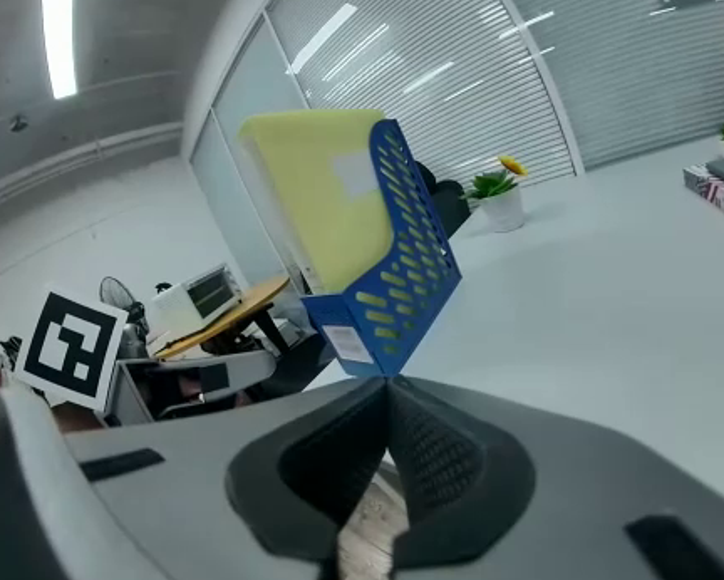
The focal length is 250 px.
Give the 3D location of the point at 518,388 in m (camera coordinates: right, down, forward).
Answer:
(0.139, 0.093, 0.202)

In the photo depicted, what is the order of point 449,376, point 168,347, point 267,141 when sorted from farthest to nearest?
point 168,347 → point 449,376 → point 267,141

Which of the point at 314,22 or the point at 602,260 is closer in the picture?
the point at 602,260

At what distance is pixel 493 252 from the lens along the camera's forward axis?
1.544 feet

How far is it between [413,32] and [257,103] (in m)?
1.212

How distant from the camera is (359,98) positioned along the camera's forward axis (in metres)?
1.011

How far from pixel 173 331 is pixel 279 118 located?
1.497 m

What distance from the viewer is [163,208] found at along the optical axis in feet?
8.496

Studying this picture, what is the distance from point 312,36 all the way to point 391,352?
1.568 meters

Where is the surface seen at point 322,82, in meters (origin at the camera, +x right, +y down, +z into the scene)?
(-0.233, -1.075, 1.073)

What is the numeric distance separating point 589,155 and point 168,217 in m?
3.779

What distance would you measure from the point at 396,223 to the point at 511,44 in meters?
0.915

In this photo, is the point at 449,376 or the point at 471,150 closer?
the point at 449,376

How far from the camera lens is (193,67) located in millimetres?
1606

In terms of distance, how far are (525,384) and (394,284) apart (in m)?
0.182

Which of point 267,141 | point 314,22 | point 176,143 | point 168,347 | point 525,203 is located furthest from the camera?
point 176,143

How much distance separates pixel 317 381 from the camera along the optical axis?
1.241 feet

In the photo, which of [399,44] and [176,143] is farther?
[176,143]

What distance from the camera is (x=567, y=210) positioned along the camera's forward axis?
1.506ft

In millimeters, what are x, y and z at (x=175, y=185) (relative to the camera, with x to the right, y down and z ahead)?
(-2354, -1216, 2635)

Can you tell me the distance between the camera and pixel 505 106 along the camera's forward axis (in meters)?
0.691

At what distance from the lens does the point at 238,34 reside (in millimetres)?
1171

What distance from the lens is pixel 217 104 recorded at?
1.714m
